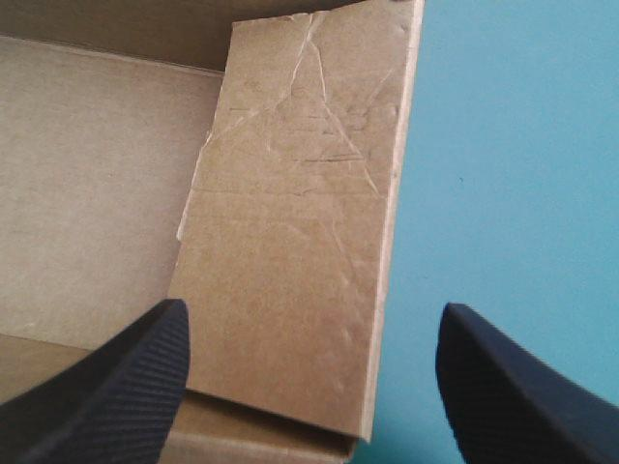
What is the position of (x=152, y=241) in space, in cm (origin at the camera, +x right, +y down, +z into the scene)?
(-9.1, 1.9, 28.0)

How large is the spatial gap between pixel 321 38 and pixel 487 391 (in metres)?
0.164

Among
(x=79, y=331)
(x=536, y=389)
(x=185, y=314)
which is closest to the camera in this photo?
(x=536, y=389)

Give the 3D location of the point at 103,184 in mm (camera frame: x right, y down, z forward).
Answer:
(-123, -15, 287)

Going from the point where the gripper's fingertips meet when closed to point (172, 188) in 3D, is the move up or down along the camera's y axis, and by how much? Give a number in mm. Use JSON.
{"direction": "up", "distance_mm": 45}

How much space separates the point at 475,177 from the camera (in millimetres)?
302

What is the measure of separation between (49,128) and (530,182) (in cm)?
30.0

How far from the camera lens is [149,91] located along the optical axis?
0.305 meters

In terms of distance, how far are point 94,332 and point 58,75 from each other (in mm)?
162

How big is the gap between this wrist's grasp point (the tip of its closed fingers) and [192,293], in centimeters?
7.8

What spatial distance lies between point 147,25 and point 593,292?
30.1cm

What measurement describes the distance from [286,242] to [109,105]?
0.188 m

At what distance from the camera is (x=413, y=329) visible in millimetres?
276

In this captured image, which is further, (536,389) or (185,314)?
(185,314)

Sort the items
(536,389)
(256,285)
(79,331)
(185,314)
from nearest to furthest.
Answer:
(536,389) < (185,314) < (256,285) < (79,331)

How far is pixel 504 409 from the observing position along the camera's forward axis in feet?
0.284

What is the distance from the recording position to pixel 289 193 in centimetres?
18.3

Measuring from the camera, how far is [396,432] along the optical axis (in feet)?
0.854

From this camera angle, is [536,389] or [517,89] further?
[517,89]

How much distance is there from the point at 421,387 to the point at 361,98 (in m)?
0.169

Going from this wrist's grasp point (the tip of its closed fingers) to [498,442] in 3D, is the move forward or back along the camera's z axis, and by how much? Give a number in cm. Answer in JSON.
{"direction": "back", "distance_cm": 3.4}

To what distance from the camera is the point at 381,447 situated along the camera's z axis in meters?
0.258

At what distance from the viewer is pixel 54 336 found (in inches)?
10.37

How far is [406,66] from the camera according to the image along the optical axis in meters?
0.182

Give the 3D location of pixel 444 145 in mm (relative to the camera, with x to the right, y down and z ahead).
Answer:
(87, -41, 307)

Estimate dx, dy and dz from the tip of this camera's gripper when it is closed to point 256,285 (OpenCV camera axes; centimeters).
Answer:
(-2.0, -0.5, 5.1)
